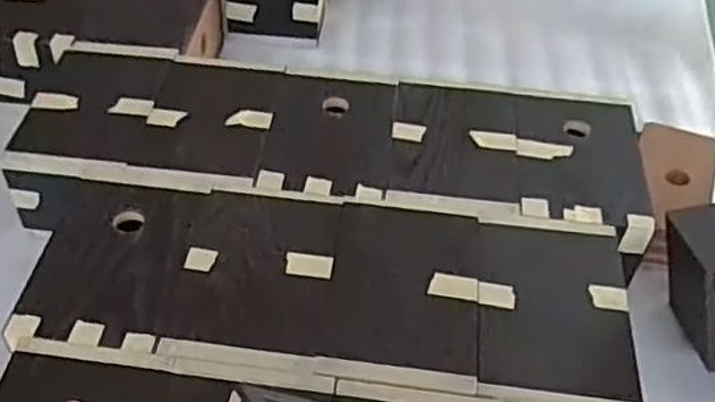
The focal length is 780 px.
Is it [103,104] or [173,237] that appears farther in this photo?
[103,104]

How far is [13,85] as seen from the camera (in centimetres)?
106.4

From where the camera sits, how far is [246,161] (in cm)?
83.0

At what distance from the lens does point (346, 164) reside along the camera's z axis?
841 millimetres

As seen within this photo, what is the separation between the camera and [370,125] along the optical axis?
0.888m

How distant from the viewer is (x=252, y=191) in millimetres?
795

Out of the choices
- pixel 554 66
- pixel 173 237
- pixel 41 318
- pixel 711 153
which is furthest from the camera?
pixel 554 66

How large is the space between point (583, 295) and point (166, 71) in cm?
54.5

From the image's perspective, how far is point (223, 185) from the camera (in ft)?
2.611

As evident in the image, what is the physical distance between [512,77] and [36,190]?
0.706 metres

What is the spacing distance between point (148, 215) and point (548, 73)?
2.299 feet

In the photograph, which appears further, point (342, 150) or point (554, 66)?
point (554, 66)

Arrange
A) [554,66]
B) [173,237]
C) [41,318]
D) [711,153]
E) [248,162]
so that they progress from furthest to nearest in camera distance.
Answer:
1. [554,66]
2. [711,153]
3. [248,162]
4. [173,237]
5. [41,318]

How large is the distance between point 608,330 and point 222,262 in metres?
0.352

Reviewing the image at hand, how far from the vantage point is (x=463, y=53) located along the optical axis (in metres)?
1.229

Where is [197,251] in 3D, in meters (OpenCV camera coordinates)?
(-0.151, 0.048, 0.724)

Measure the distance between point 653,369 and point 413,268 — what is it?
10.71 inches

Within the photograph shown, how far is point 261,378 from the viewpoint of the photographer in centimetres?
62.0

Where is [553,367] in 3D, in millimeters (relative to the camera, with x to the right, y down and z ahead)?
(166, 142, 661)

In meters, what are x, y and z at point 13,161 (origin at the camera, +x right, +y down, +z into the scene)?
(-0.359, -0.041, 0.803)

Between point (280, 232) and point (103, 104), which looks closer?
point (280, 232)

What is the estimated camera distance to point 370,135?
2.884 feet

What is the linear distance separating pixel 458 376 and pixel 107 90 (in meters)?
0.545
